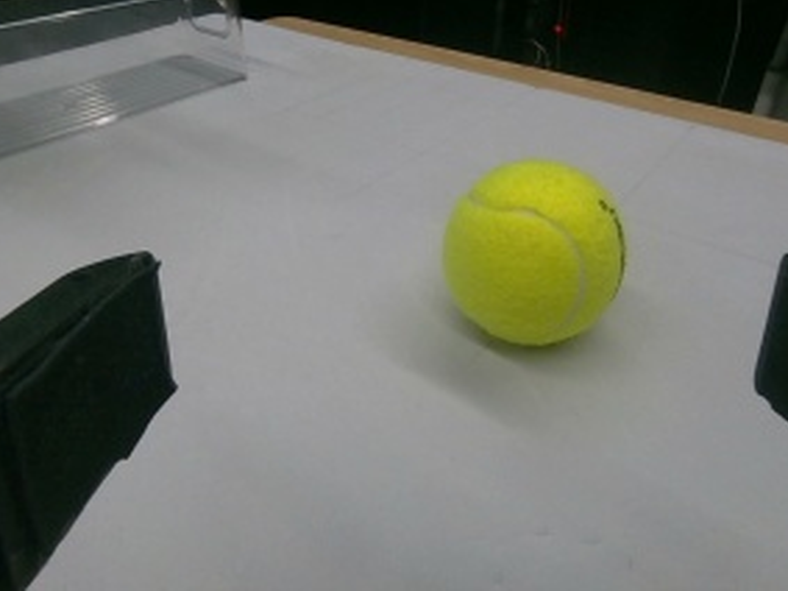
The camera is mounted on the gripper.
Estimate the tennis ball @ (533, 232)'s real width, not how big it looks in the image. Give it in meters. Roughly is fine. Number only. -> 0.06
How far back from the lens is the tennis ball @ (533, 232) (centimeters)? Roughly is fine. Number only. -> 19
